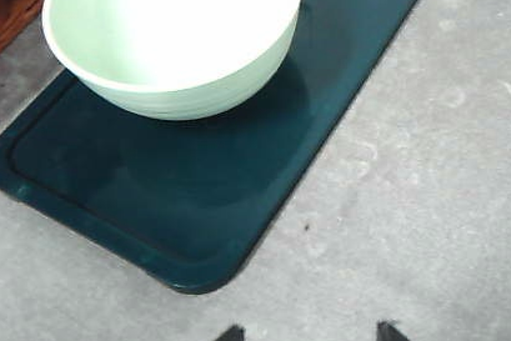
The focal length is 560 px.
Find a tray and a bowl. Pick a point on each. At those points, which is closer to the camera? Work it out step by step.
Tray: pixel (179, 196), depth ~ 30.2 cm
Bowl: pixel (170, 14), depth ~ 34.4 cm
Comparison: 30.2 < 34.4
Closer to the camera: tray
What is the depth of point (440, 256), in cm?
28.2
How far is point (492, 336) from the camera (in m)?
0.262
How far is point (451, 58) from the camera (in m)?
0.339
